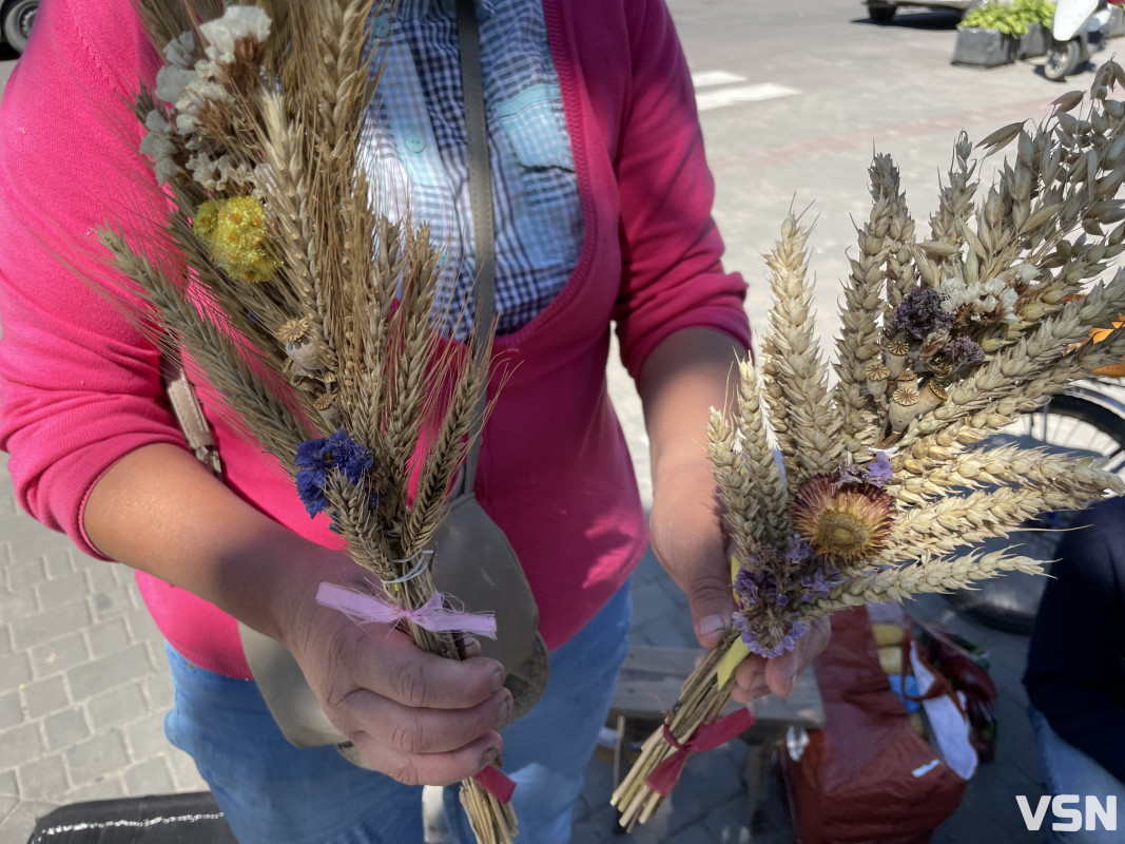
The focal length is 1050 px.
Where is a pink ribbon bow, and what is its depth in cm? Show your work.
Pixel: (398, 612)
Opposite edges: (316, 596), (493, 626)
Span in the image = √((493 − 316)² + (626 − 596)²) = 180 px
Real span ≈ 10.0 cm
Distance = focal length × real span ÷ span in the image = 1050 × 10.0 ÷ 180 = 58.3 cm
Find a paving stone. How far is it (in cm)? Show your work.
Pixel: (110, 672)
Opposite edges: (71, 687), (148, 656)
Span in the image = √((148 − 71)² + (687 − 656)²) = 83 px
Real span ≈ 12.4 cm
Distance = focal length × real span ÷ span in the image = 1050 × 12.4 ÷ 83 = 156.9 cm
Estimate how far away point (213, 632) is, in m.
0.704
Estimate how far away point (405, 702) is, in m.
0.579
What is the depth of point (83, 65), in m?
0.569
